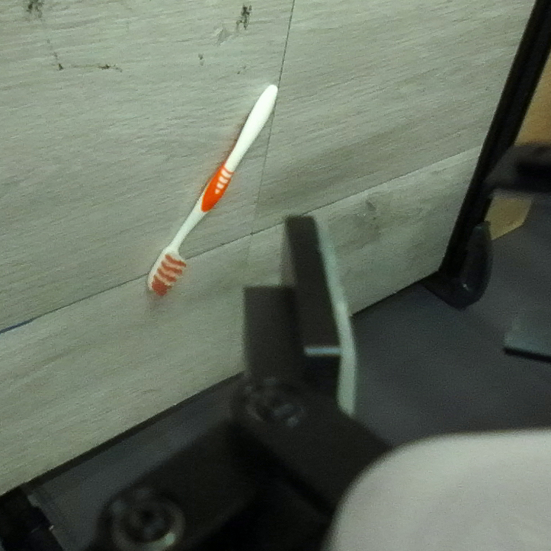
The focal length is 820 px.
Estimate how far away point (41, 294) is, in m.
0.503
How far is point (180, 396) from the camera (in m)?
0.672
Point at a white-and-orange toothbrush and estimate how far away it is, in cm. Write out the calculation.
Position in the image: (171, 265)
Endpoints: (153, 292), (276, 96)
Span in the image = √((276 − 153)² + (292 − 96)²) = 231 px
True span ≈ 15.7 cm
Depth = focal length × true span / span in the image = 820 × 15.7 / 231 = 55.7 cm
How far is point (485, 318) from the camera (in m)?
0.862
